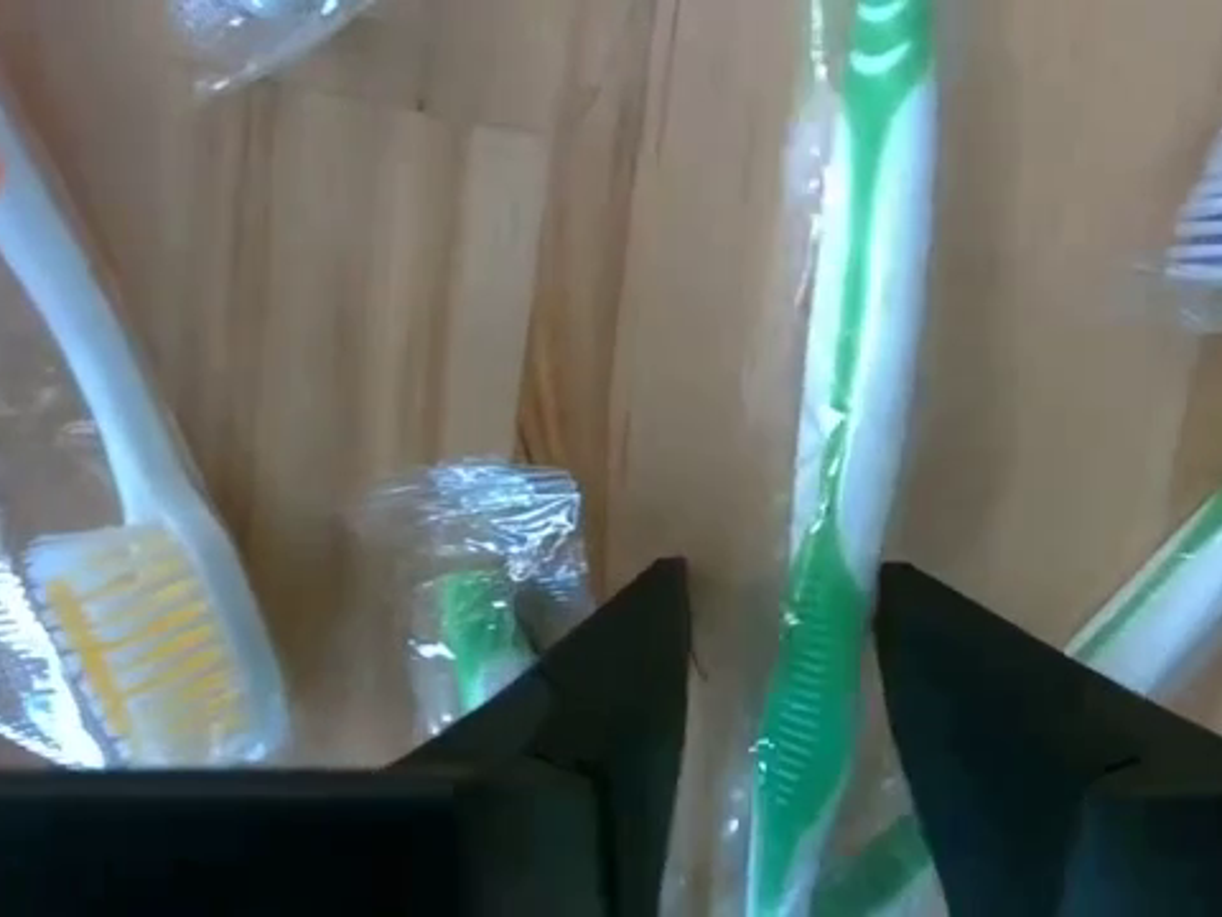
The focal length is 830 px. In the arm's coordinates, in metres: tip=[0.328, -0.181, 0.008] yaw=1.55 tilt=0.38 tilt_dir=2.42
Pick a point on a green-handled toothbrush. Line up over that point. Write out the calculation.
Green-handled toothbrush: pixel (1136, 645)
Going straight down, the gripper lands at: (778, 608)
Offset right in the image ~ 0.042 m
Offset up in the image ~ -0.004 m
Image right, in the arm's axes = (cos(yaw), sin(yaw)) = (cos(1.55), sin(1.55)) = (0.021, 1.000)
Image up, in the arm's axes = (-sin(yaw), cos(yaw)) = (-1.000, 0.021)
Move = offset right * image right + offset up * image up = 0.042 * (0.021, 1.000) + (-0.004) * (-1.000, 0.021) = (0.005, 0.042) m
Goal = tip + move = (0.328, -0.181) + (0.005, 0.042) = (0.333, -0.139) m
Distance to move = sqrt(0.005**2 + 0.042**2) = 0.042 m
Lined up already (within 0.02 m)? 0.042 >= 0.02, so no
